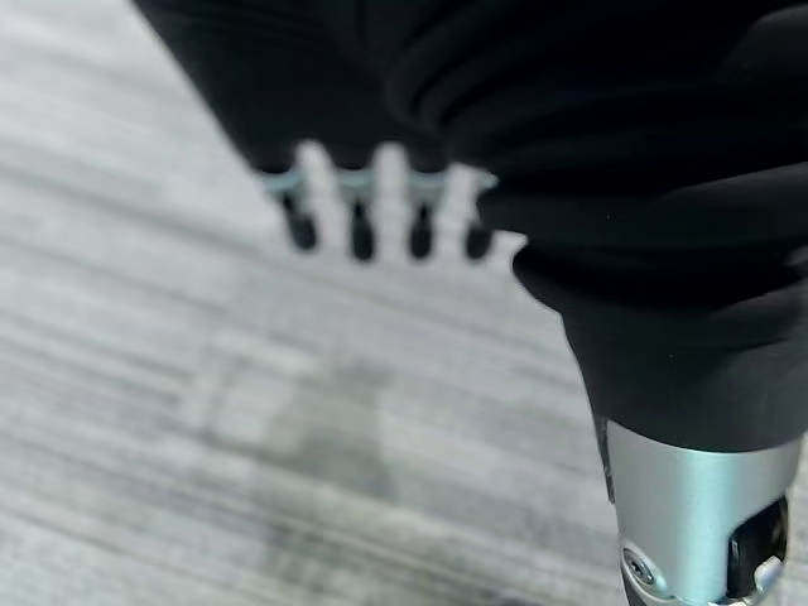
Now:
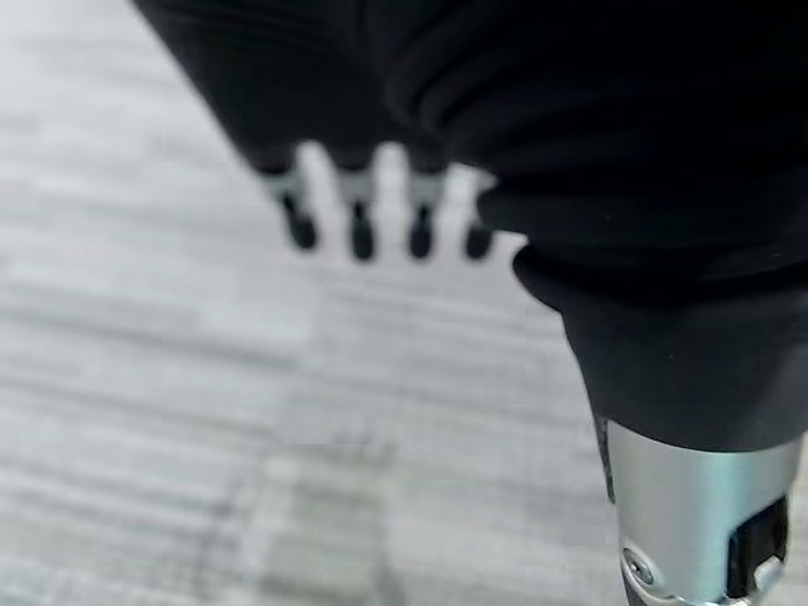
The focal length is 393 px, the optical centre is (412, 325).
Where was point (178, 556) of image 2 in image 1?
[120, 407]
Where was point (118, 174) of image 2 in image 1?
[93, 27]
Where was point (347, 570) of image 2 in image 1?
[276, 439]
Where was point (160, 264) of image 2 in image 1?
[127, 129]
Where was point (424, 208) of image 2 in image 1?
on the gripper
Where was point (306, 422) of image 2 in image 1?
[256, 305]
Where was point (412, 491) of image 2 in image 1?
[349, 381]
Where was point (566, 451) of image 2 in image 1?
[505, 366]
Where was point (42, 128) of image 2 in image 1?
out of view
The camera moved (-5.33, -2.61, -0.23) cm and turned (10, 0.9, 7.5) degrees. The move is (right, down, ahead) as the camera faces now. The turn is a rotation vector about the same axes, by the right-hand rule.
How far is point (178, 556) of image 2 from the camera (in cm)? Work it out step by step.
Match in image 1: (120, 407)
Lens distortion: small
Without the rotation = (120, 407) rotated by (-10, -0.9, -7.5) degrees = (110, 525)
Disparity in x = 110 - 178 = -68 px
Pixels from centre = 110 - 412 = -302 px
Depth = (focal length * move right - pixels from centre * move ahead) / disparity = (393 * (-5.33) - (-302) * (-0.23)) / (-68) = (-2094.69 - 69.46) / (-68) = -2164.15 / (-68) = 31.8 cm
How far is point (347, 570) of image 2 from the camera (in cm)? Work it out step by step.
Match in image 1: (276, 439)
Lens distortion: small
Without the rotation = (276, 439) rotated by (-10, -0.9, -7.5) degrees = (281, 538)
Disparity in x = 281 - 347 = -66 px
Pixels from centre = 281 - 412 = -131 px
Depth = (focal length * move right - pixels from centre * move ahead) / disparity = (393 * (-5.33) - (-131) * (-0.23)) / (-66) = (-2094.69 - 30.13) / (-66) = -2124.82 / (-66) = 32.2 cm
